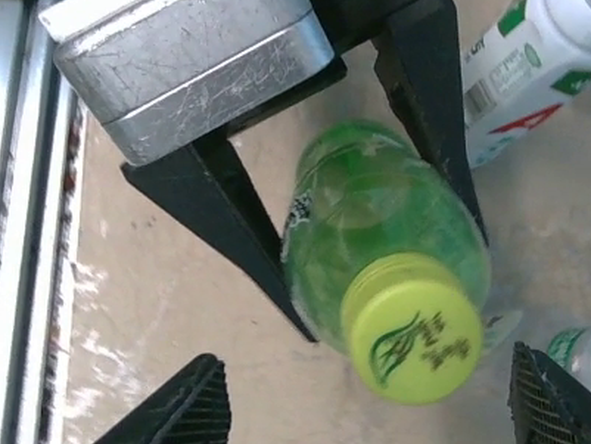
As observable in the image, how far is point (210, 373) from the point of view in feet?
0.288

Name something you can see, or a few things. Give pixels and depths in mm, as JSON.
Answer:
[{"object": "white bottle", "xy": [551, 55], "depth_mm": 251}]

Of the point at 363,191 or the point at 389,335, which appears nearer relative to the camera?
the point at 389,335

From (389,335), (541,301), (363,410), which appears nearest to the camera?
(389,335)

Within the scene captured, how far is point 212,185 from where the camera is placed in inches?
6.37

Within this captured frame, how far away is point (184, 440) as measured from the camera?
0.256 ft

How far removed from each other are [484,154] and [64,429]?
29.0 centimetres

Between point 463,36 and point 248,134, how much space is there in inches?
7.18

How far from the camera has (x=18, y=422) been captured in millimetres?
330

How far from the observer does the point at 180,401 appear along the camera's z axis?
78mm

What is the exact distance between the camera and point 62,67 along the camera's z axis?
9.4 centimetres

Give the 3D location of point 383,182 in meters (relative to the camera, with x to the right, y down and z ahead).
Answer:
(0.025, -0.011, 0.163)

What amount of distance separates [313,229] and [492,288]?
251 millimetres

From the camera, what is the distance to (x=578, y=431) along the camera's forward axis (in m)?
0.064

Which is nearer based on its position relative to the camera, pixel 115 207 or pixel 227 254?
pixel 227 254

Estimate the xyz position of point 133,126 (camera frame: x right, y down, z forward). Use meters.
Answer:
(-0.027, -0.016, 0.098)

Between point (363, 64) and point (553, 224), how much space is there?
0.584 ft

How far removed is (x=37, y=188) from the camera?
1.172 feet
